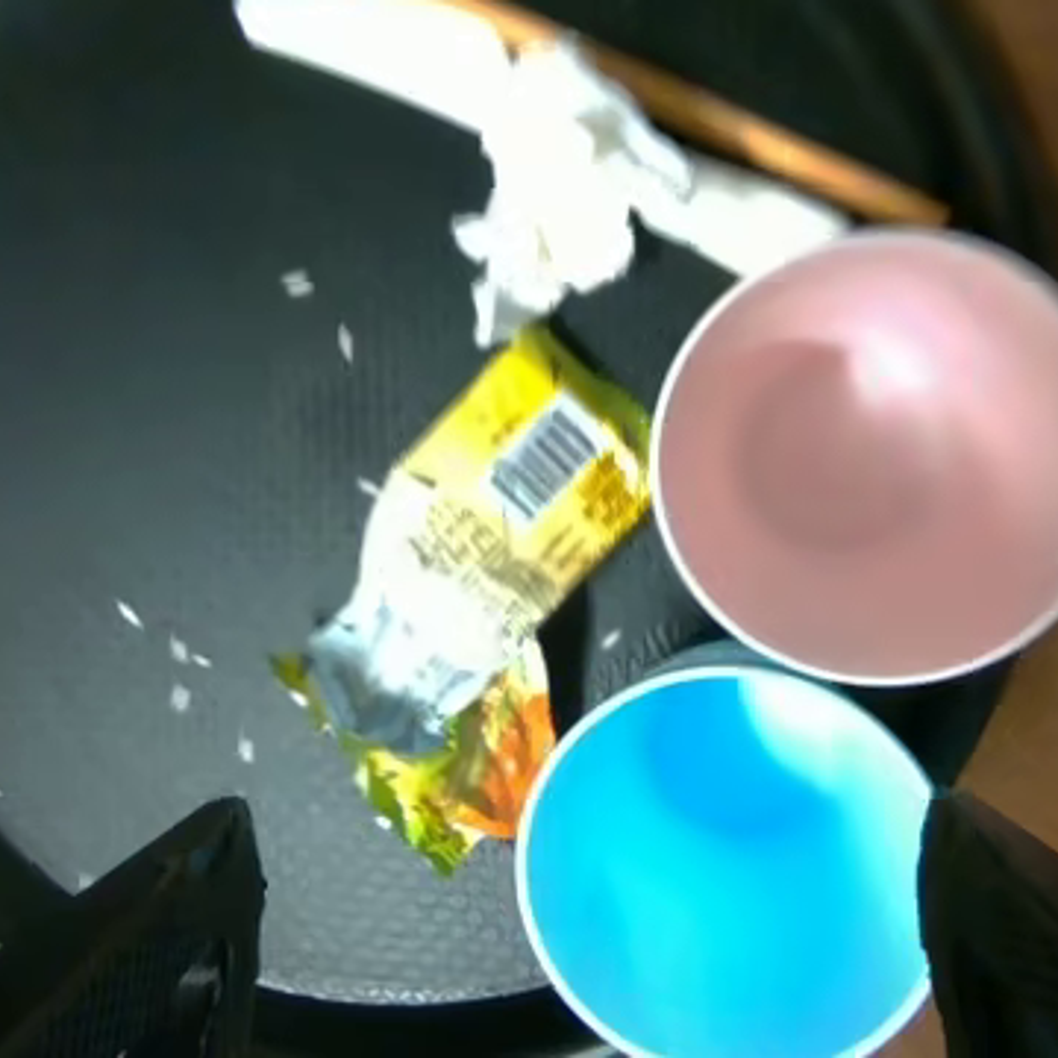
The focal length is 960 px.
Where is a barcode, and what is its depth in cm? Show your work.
Pixel: (542, 465)
Edge pixels: (504, 505), (585, 416)
Apparent span = √((585 − 504)² + (505 − 416)²) = 120 px
True span ≈ 2.9 cm
Depth = focal length × true span ÷ apparent span = 960 × 2.9 ÷ 120 = 23.2 cm
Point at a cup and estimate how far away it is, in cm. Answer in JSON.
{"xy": [836, 454], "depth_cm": 22.4}
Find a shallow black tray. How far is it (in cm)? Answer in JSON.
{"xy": [63, 427], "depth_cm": 27.5}
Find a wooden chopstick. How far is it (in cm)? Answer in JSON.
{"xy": [686, 107], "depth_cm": 23.3}
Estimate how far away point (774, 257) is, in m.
0.229
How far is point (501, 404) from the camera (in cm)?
23.3
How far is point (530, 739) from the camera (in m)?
0.243
